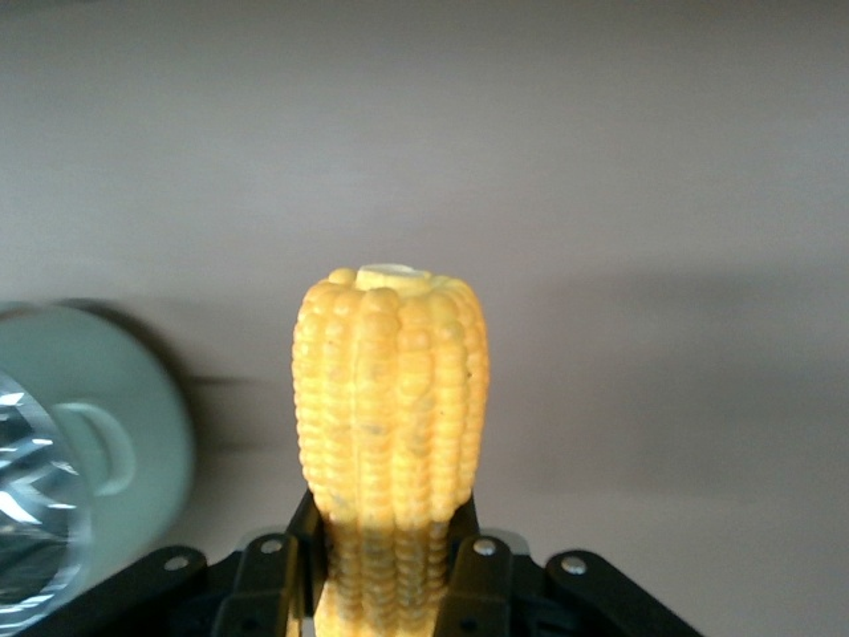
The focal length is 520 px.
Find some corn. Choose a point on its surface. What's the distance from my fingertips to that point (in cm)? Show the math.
Where the fingertips would meet: at (394, 507), depth ≈ 16.4 cm
Corn: at (390, 358), depth ≈ 11.4 cm
Ahead = object depth - fingertip depth = 11.4 - 16.4 = -5.0 cm
Right of the fingertips ≈ 0.3 cm
Down from the fingertips ≈ -5.1 cm
Straight-line distance = sqrt(ahead^2 + right^2 + down^2) = sqrt((-5.0)^2 + 0.3^2 + (-5.1)^2) = 7.1 cm
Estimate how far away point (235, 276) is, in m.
0.445
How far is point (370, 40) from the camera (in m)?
0.387
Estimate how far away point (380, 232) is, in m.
0.414
